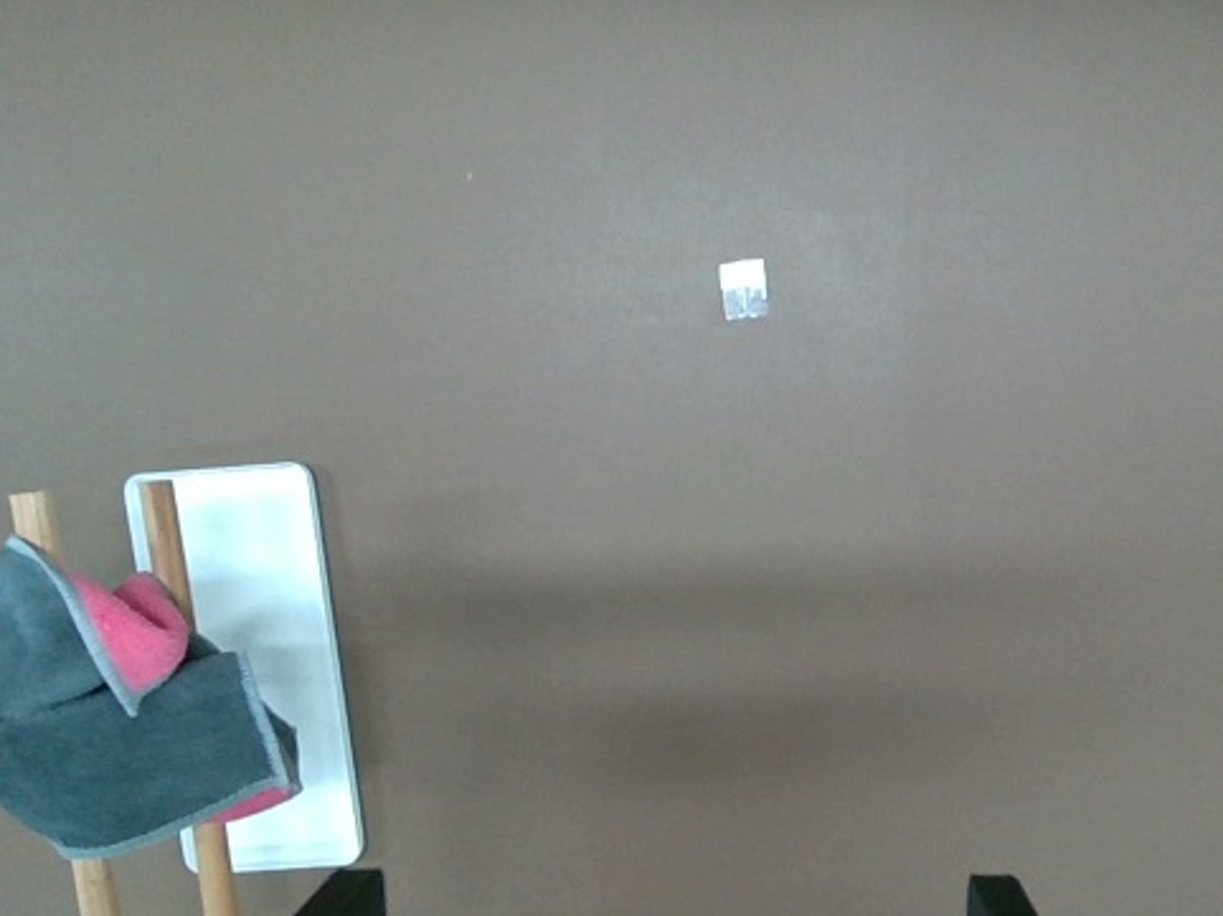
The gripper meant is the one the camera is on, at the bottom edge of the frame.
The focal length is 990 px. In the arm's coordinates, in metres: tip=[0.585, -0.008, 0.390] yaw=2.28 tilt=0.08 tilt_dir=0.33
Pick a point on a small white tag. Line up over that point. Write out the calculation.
Small white tag: pixel (742, 290)
Going straight down, the gripper lands at: (746, 517)
Error right in the image: about 0.000 m
Error up in the image: about 0.126 m
Image right, in the arm's axes = (cos(yaw), sin(yaw)) = (cos(2.28), sin(2.28)) = (-0.651, 0.759)
Image up, in the arm's axes = (-sin(yaw), cos(yaw)) = (-0.759, -0.651)
Move = error right * image right + error up * image up = 0.000 * (-0.651, 0.759) + 0.126 * (-0.759, -0.651) = (-0.096, -0.082) m
New position = tip + move = (0.585, -0.008) + (-0.096, -0.082) = (0.489, -0.090) m
Length of the move = sqrt((-0.096)^2 + (-0.082)^2) = 0.126 m
Lined up already (within 0.02 m)? 0.126 >= 0.02, so no
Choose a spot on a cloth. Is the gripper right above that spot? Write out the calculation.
Cloth: pixel (102, 726)
Going straight down, the gripper lands at: (746, 517)
Error right in the image: about -0.280 m
Error up in the image: about -0.064 m
Image right, in the arm's axes = (cos(yaw), sin(yaw)) = (cos(2.28), sin(2.28)) = (-0.651, 0.759)
Image up, in the arm's axes = (-sin(yaw), cos(yaw)) = (-0.759, -0.651)
Move = error right * image right + error up * image up = -0.280 * (-0.651, 0.759) + (-0.064) * (-0.759, -0.651) = (0.231, -0.171) m
New position = tip + move = (0.585, -0.008) + (0.231, -0.171) = (0.816, -0.179) m
Length of the move = sqrt(0.231^2 + (-0.171)^2) = 0.287 m
Lined up (within 0.02 m)? 0.287 >= 0.02, so no
